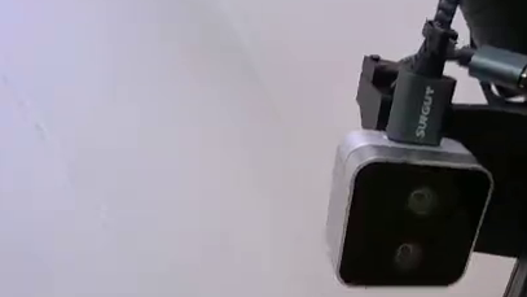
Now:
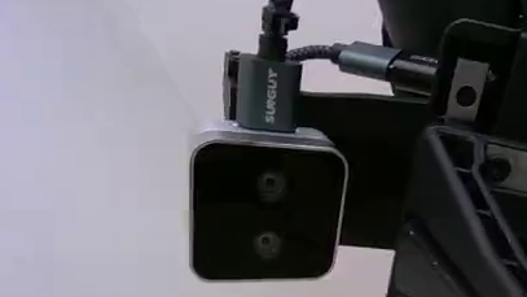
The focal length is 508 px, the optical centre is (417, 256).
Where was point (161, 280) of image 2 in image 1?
[235, 243]
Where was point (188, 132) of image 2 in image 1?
[260, 104]
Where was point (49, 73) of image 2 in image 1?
[144, 44]
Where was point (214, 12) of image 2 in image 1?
out of view
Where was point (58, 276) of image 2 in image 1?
[150, 232]
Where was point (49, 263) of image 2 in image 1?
[143, 220]
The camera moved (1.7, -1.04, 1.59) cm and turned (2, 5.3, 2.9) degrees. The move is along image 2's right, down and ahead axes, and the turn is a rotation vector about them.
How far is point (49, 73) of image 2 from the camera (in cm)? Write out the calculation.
Same point in image 1: (144, 44)
Lens distortion: too large to triangulate
Estimated depth ≈ 55.3 cm
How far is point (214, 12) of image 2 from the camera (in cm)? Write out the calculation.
Same point in image 1: out of view, so can't triangulate
Estimated depth ≈ 76.1 cm
